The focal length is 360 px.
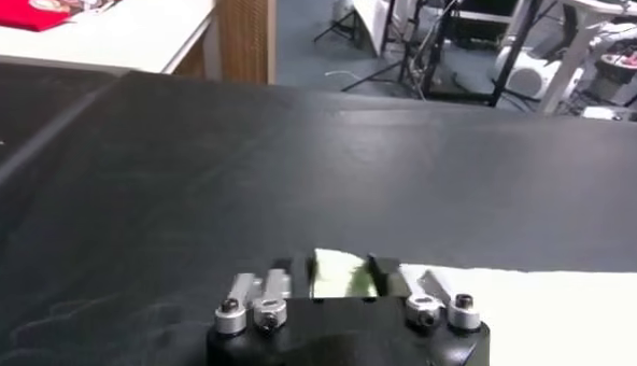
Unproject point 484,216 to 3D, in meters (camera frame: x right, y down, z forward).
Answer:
(0.136, 0.028, 0.286)

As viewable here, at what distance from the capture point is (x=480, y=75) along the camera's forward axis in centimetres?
285.3

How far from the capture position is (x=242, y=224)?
25.2cm

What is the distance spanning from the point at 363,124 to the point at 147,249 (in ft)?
0.791

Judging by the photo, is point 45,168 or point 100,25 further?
point 100,25

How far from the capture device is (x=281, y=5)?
3.912 metres

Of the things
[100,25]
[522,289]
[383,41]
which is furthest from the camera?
[383,41]

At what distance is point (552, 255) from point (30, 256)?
352 mm

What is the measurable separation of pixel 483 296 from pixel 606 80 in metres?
3.264

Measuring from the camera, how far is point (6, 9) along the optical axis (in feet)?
1.624

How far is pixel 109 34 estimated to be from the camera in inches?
20.31

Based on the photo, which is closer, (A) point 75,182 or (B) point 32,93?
(A) point 75,182

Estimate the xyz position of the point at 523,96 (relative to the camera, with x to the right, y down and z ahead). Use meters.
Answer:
(1.474, -0.622, 2.504)

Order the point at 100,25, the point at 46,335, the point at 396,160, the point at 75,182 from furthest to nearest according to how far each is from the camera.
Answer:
1. the point at 100,25
2. the point at 396,160
3. the point at 75,182
4. the point at 46,335

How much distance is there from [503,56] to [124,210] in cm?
295.4

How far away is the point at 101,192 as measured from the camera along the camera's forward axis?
0.261 metres

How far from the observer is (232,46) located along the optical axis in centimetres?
96.4

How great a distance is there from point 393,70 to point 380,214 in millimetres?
2580

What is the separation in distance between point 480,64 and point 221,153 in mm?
3302

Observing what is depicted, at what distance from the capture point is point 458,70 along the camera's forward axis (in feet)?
9.482

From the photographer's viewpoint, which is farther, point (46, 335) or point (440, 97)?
point (440, 97)

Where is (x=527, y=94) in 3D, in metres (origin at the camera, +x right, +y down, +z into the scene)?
(1.494, -0.633, 2.484)

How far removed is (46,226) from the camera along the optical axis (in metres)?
0.232
